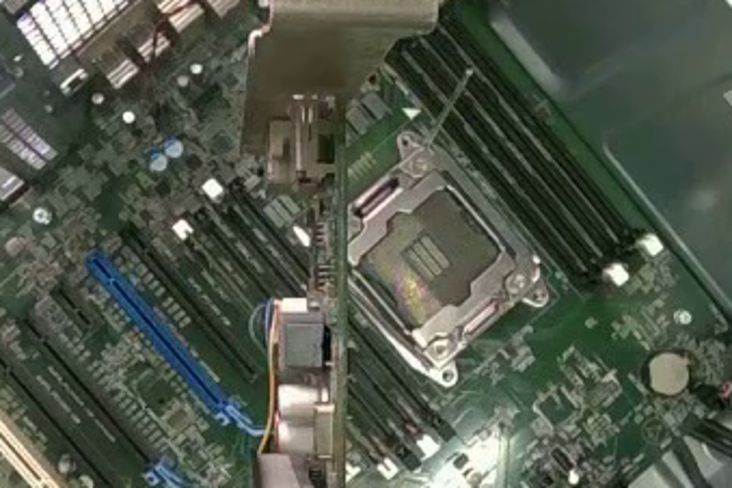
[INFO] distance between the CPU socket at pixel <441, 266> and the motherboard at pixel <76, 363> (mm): 172
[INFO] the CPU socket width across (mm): 77
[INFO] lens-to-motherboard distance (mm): 387
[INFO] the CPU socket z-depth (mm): 389
